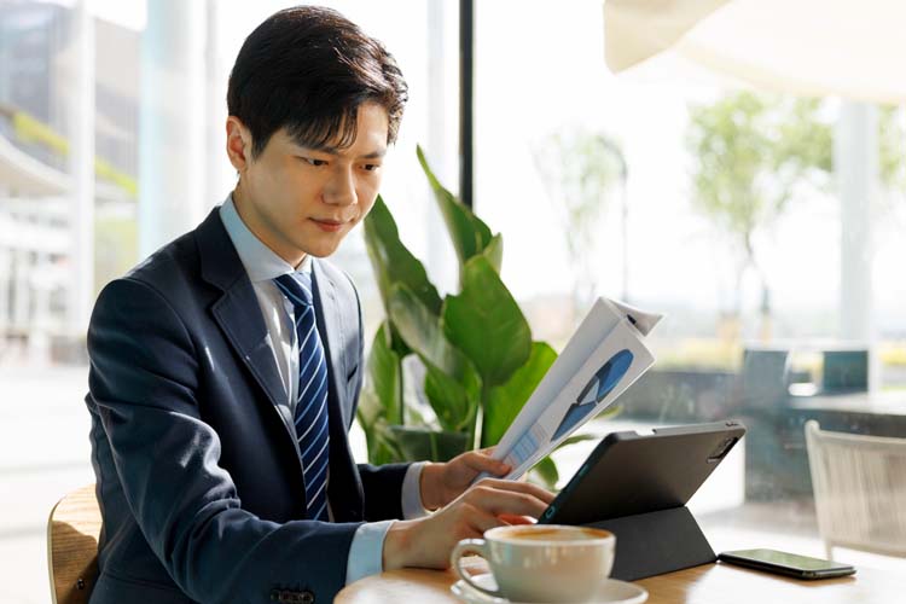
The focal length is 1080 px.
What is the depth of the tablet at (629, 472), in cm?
116.4
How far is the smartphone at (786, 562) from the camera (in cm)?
128.8
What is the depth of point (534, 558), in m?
0.890
